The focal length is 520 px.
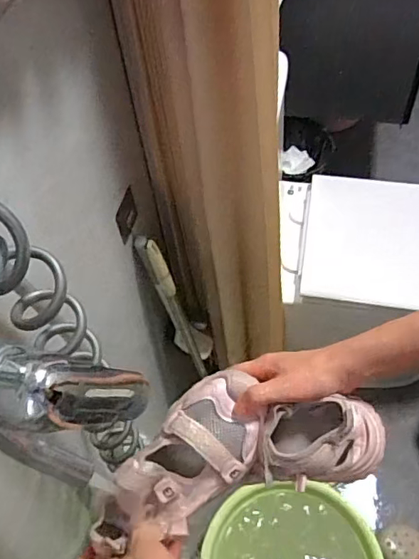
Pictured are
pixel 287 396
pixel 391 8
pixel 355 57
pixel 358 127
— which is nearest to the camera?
pixel 287 396

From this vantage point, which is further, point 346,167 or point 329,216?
point 346,167

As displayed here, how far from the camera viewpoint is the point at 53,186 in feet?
1.692

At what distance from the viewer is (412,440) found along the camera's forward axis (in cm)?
131.6

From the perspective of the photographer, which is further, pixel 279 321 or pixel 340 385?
pixel 279 321

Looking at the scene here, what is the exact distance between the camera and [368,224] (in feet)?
3.788

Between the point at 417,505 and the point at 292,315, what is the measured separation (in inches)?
22.66

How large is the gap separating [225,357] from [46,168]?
2.232ft

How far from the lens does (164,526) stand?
19.97 inches

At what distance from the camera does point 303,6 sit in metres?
1.194

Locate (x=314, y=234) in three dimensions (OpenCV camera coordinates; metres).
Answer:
(0.236, -0.102, 1.153)

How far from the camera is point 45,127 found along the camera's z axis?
0.488 m

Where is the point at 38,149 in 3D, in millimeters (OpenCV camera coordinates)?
(-159, -121, 477)

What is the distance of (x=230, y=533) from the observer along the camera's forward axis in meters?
1.093

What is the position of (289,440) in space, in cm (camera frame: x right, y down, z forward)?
(8.3, 16.6, 53.7)

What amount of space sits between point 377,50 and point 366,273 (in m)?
0.672

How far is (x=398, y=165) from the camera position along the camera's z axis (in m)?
1.828

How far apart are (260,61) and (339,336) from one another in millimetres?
734

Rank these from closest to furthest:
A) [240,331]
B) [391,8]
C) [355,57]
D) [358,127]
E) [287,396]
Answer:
[287,396]
[240,331]
[391,8]
[355,57]
[358,127]

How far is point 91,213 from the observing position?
61.7 cm

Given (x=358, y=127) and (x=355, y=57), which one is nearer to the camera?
(x=355, y=57)

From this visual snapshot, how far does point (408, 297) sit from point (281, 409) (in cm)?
63.3

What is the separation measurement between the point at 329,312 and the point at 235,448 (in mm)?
620
